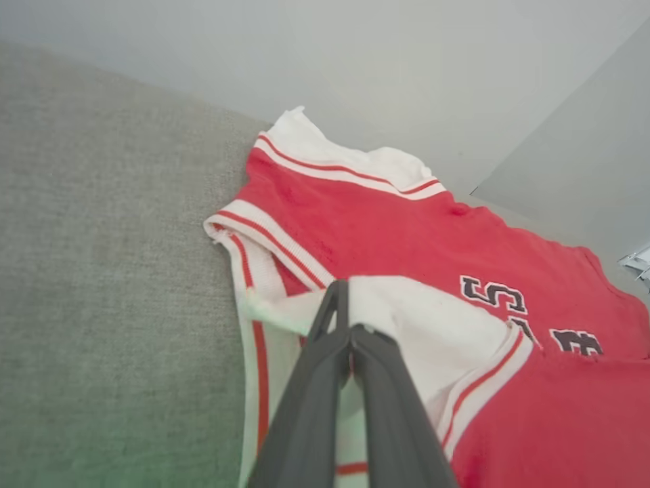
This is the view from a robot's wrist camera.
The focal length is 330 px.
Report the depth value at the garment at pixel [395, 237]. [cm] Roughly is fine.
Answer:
The distance between the lens and the garment at pixel [395, 237] is 21cm.
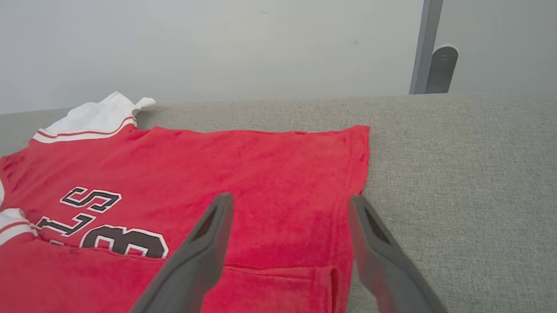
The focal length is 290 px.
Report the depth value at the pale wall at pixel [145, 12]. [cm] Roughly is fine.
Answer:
The distance between the lens and the pale wall at pixel [145, 12] is 52cm.
